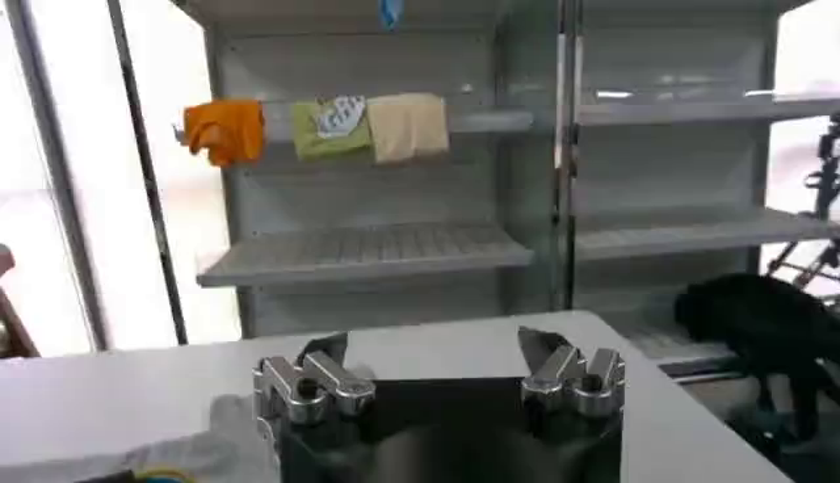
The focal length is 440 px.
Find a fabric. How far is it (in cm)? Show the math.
Pixel: (223, 122)
Edges: (185, 133), (263, 133)
Span in pixels = 263 - 185 = 78 px
Physical span: about 18.7 cm
Depth = focal length * physical span / span in pixels = 440 * 18.7 / 78 = 105.5 cm
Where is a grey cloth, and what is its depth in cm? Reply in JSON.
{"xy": [223, 454], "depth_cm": 39.8}
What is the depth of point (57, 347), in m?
1.828
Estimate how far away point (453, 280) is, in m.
1.567
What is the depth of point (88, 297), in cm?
174.3
